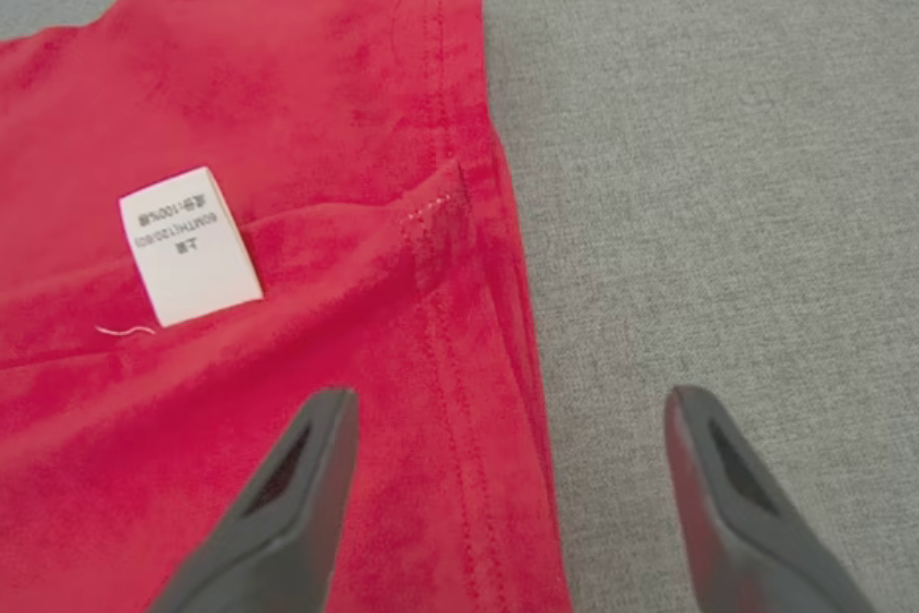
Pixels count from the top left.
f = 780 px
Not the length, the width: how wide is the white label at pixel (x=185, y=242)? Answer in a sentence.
The white label at pixel (x=185, y=242) is approximately 2.5 cm in width.
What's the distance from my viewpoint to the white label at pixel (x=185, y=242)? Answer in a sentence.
The estimated depth of the white label at pixel (x=185, y=242) from the camera is 17.7 cm.
